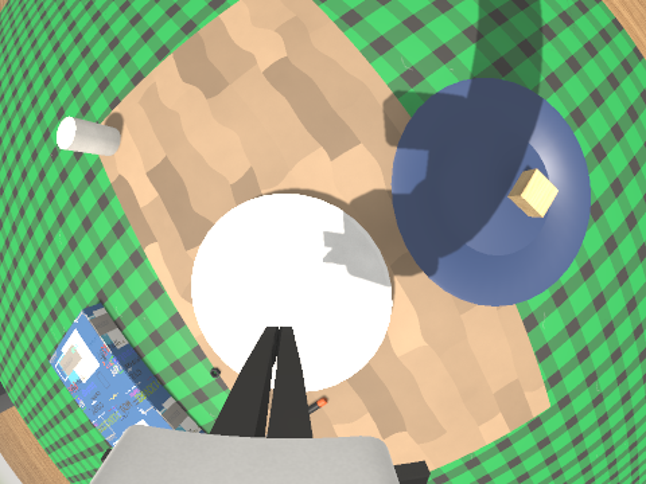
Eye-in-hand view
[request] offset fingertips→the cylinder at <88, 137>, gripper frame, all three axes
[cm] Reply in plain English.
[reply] 19.4 cm to the left, 13.4 cm up and 10.9 cm forward in the gripper frame.
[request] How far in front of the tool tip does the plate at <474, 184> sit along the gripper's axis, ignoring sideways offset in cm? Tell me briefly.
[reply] 7.6 cm along the approach axis.
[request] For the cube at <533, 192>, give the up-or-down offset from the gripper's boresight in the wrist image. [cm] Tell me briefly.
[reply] Shift 8.0 cm up to line up.
